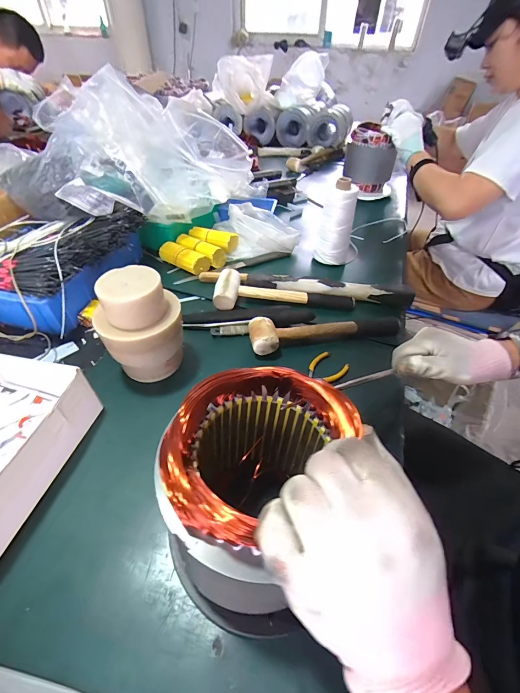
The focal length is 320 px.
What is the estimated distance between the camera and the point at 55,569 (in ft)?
1.011

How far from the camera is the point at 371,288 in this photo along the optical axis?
609 millimetres

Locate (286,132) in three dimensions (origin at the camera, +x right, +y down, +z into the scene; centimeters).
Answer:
(13.9, -113.8, 167.4)

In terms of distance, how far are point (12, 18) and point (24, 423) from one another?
2.018 meters

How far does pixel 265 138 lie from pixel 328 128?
0.339 metres

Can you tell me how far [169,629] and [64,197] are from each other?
0.645 meters

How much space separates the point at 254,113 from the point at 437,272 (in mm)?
1263

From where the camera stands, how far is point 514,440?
131.4 cm

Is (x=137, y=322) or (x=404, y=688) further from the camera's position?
(x=137, y=322)

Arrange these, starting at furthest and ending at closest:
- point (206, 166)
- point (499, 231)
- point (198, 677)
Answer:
point (499, 231)
point (206, 166)
point (198, 677)

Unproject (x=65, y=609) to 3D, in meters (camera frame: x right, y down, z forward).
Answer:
(-0.177, 0.240, 0.286)

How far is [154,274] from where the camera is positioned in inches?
16.26

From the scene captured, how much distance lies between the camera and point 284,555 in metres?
0.150

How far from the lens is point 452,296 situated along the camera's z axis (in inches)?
42.69

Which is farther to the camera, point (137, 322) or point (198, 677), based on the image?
point (137, 322)

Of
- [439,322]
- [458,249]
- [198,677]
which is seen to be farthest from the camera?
[439,322]

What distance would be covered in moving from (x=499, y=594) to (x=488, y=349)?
0.305m

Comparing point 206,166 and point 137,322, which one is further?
point 206,166

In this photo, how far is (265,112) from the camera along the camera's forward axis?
5.386 ft

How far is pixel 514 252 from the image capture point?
93.6 centimetres

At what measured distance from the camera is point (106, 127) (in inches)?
20.51

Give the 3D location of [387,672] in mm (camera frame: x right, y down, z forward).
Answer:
(67, 172, 165)

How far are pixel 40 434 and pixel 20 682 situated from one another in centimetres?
19.7
